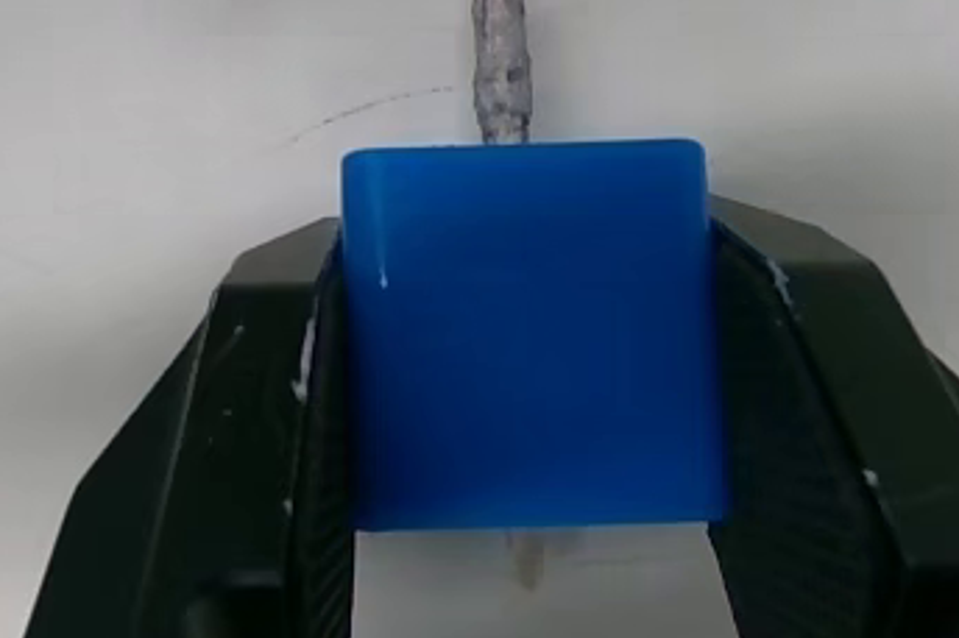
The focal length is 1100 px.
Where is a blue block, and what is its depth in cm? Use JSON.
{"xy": [536, 327], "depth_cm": 8.2}
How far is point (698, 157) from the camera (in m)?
0.084
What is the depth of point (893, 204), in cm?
11.2
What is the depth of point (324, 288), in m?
0.077
